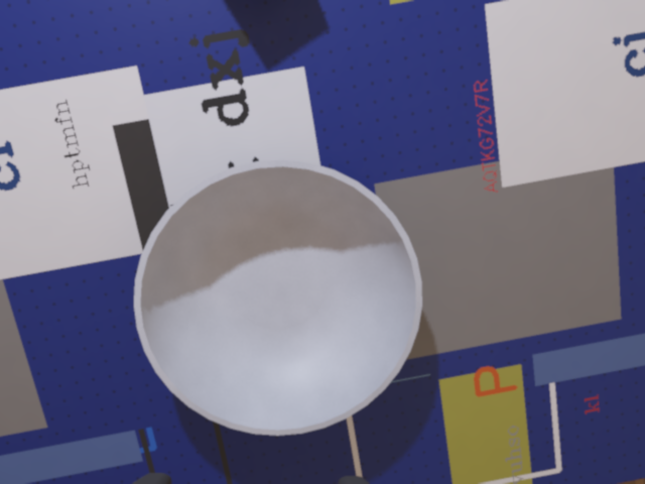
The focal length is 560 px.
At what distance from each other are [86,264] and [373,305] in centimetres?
15.2

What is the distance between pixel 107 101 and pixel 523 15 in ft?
0.696

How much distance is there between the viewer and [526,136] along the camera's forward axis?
0.983 feet

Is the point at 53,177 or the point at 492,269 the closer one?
the point at 53,177

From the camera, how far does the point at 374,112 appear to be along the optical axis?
0.289 meters

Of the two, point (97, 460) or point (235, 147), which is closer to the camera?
point (235, 147)

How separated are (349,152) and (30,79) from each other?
0.529 ft

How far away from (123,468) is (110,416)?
0.108 feet

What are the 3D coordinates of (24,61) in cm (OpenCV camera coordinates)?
(-14.4, -8.8, 26.7)

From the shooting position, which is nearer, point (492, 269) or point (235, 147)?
point (235, 147)

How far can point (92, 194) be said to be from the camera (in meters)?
0.284

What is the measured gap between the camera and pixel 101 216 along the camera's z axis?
0.287 meters

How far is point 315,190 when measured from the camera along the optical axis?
276 mm

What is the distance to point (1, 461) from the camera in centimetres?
31.0

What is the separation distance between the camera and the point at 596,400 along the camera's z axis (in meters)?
0.338

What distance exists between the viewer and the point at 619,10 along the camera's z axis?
0.290 m

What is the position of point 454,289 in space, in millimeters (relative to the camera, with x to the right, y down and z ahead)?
(73, 26, 314)
